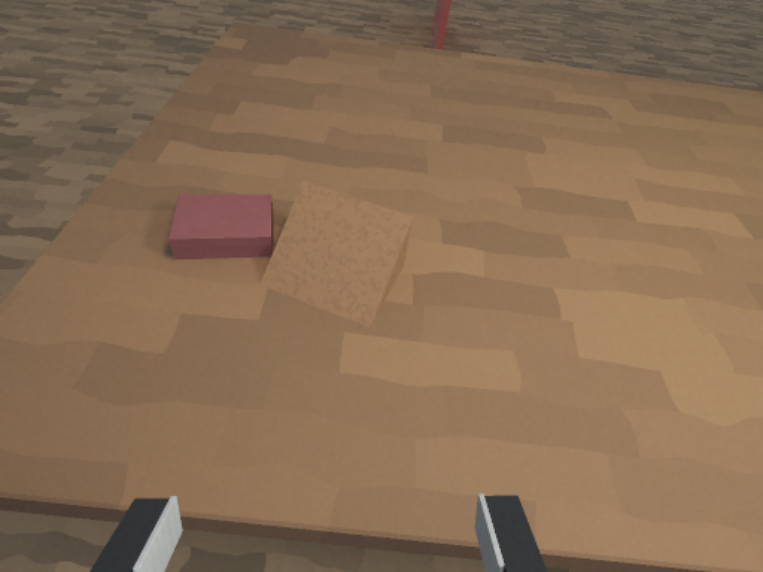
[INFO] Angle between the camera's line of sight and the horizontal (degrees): 47 degrees
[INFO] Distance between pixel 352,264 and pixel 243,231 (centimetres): 9 cm
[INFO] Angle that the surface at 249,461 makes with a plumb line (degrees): 90 degrees
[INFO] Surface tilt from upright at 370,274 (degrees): 54 degrees
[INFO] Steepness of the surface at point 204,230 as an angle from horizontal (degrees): 2 degrees
